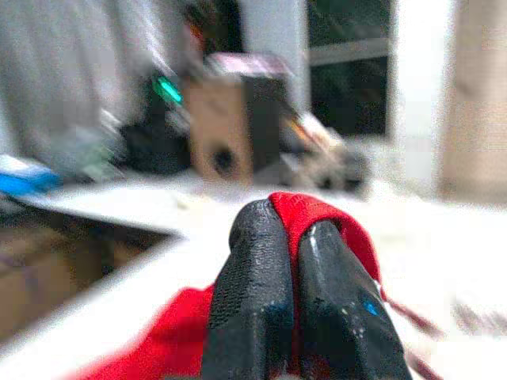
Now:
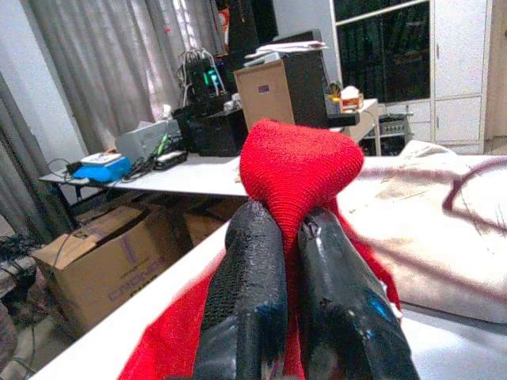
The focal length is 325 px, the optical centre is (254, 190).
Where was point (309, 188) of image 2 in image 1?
moved
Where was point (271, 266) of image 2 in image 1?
on the gripper
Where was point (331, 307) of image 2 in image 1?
on the gripper
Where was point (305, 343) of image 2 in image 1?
on the gripper
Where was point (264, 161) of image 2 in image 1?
moved
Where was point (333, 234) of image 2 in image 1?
on the gripper
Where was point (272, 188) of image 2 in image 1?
moved
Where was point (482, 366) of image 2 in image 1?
out of view
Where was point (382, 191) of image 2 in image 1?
hidden
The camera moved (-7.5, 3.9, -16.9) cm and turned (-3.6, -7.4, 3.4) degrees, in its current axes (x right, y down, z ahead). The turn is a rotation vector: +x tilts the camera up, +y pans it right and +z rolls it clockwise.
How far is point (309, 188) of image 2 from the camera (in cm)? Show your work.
In image 1: it moved, so can't triangulate
Depth ≈ 8.3 cm
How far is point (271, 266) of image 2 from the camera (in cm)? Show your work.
In image 1: it moves with the camera, so can't triangulate
Depth ≈ 6.5 cm
